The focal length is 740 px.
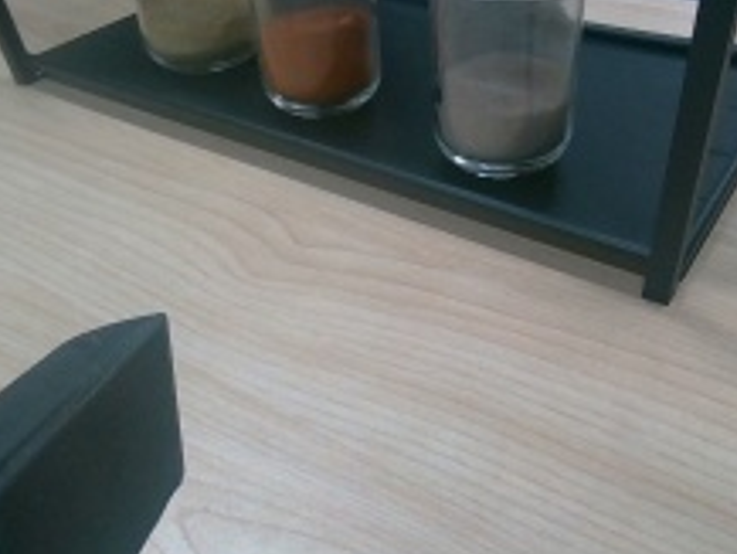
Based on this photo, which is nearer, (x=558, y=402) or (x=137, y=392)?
(x=137, y=392)

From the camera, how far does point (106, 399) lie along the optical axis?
79 mm

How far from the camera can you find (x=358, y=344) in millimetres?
257

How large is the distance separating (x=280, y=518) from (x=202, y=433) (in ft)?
0.138

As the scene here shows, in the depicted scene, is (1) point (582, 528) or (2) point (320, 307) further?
(2) point (320, 307)

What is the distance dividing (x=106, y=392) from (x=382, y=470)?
0.478 ft

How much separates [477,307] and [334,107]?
5.68 inches

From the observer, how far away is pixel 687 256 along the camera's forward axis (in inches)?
10.44

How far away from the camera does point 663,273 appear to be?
25.0 centimetres

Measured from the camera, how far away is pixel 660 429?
21.6 centimetres

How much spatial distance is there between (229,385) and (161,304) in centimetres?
5.4

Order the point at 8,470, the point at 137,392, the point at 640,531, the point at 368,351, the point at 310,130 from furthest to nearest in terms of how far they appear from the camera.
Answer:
the point at 310,130, the point at 368,351, the point at 640,531, the point at 137,392, the point at 8,470

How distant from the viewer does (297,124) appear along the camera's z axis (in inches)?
14.31

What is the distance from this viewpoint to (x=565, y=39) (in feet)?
0.884

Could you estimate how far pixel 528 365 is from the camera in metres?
0.242

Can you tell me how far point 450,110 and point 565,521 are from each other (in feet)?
0.564

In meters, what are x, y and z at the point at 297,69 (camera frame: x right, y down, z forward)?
(-0.032, -0.096, 0.348)

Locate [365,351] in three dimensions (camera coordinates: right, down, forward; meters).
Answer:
(-0.001, 0.026, 0.254)

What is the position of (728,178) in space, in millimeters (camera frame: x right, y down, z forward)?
(152, -42, 300)

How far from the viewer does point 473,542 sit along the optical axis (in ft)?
0.636

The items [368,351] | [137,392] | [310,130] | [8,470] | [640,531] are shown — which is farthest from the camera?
[310,130]

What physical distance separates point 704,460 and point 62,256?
0.833 ft
